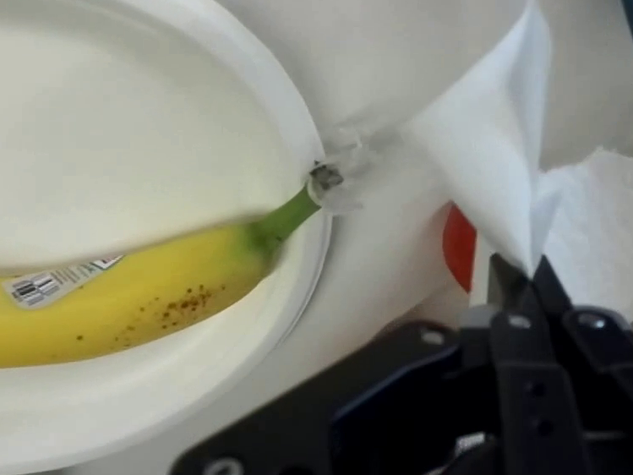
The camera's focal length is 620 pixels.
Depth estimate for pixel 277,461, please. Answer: 8.9 centimeters.
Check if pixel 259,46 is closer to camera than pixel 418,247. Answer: Yes.
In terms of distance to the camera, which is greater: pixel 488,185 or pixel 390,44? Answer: Pixel 390,44.
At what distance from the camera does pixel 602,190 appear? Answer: 16.1 centimeters.
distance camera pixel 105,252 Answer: 27.1 centimeters.
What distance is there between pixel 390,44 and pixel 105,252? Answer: 14.8 centimeters.
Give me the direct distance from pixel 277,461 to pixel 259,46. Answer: 17.3 centimeters.
